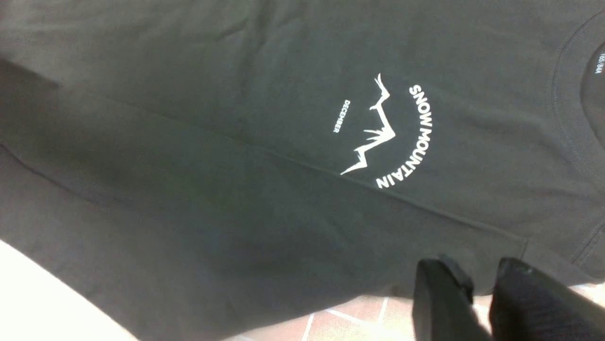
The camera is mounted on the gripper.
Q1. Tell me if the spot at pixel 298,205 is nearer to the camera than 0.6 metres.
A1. yes

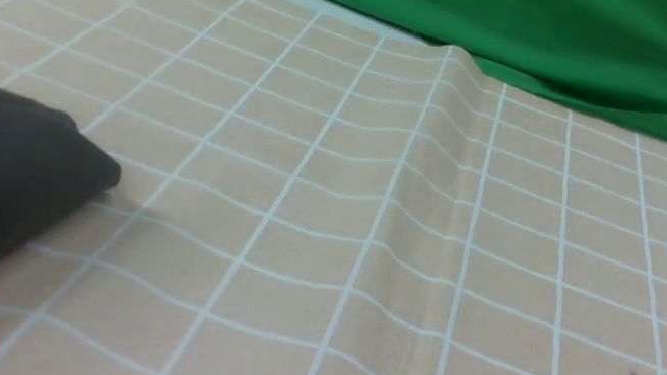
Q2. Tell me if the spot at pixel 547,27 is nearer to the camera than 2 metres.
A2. yes

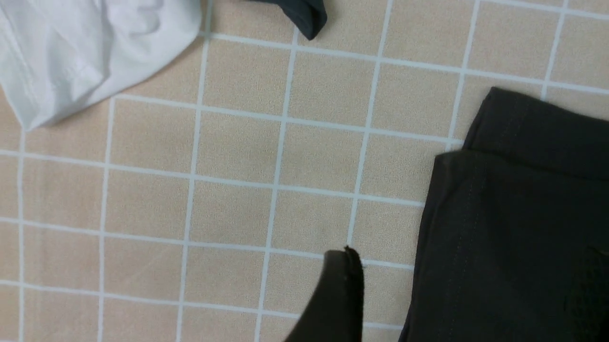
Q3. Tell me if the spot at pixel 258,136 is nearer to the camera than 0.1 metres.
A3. no

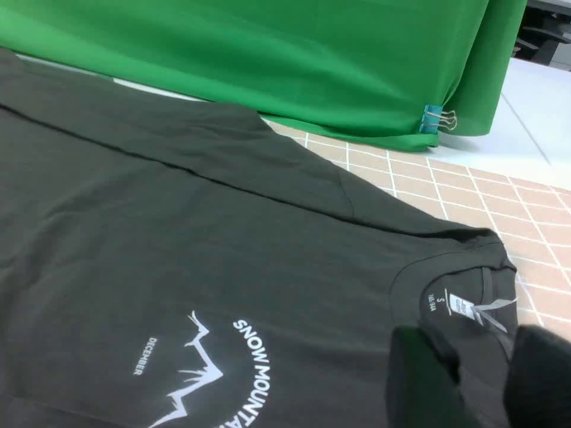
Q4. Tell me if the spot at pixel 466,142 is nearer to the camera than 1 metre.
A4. yes

